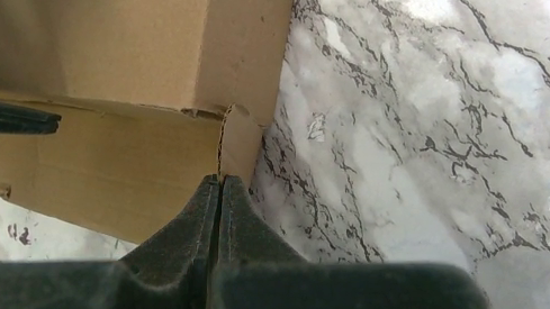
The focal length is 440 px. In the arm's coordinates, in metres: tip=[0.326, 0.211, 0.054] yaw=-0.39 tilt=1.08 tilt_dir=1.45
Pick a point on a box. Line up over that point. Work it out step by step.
Box: pixel (151, 41)
Spot straight below the gripper: (272, 187)
Gap right in the picture: about -0.015 m
Gap up in the picture: about 0.048 m
Picture right, in the arm's axes = (cos(yaw), sin(yaw)) = (cos(-0.39), sin(-0.39)) = (0.925, -0.380)
Picture up, in the arm's axes = (-sin(yaw), cos(yaw)) = (0.380, 0.925)
Move = gap right * picture right + gap up * picture up = -0.015 * (0.925, -0.380) + 0.048 * (0.380, 0.925) = (0.004, 0.050) m
Target = tip + move = (0.326, 0.211) + (0.004, 0.050) = (0.330, 0.261) m
Length of the move = sqrt(0.004^2 + 0.050^2) = 0.050 m
Lined up before the move (within 0.02 m)? 0.050 >= 0.02, so no
